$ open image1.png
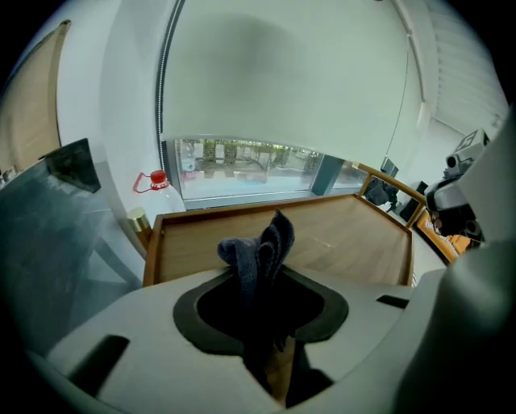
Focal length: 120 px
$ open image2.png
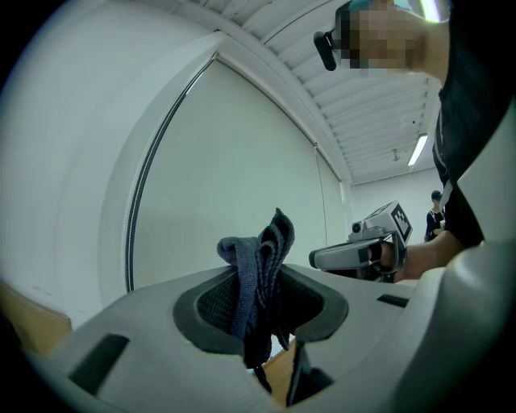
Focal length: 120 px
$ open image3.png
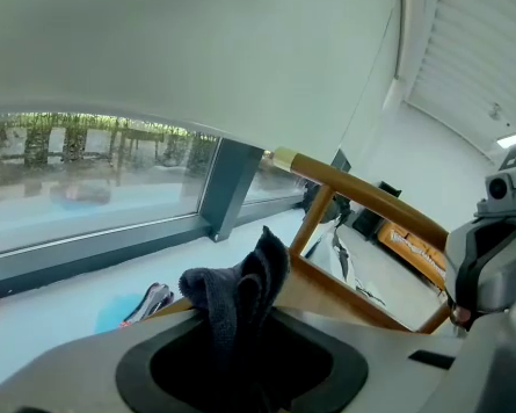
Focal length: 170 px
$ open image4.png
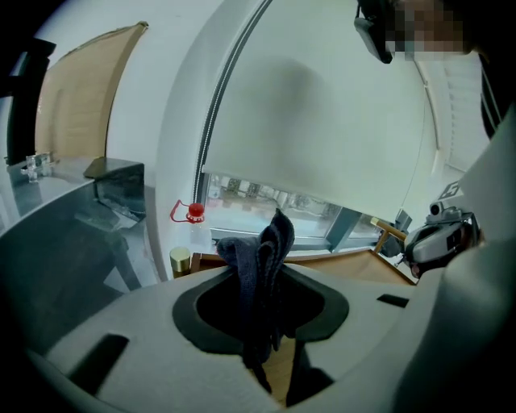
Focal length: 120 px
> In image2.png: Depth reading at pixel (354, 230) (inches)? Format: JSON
{"estimate_in": 7}
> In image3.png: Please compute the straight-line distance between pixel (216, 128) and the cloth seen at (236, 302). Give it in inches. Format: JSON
{"estimate_in": 12}
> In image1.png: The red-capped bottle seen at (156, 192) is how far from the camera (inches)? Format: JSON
{"estimate_in": 8}
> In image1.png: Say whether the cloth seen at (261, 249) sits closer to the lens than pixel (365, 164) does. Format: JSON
{"estimate": true}
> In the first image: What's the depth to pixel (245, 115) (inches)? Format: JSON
{"estimate_in": 13}
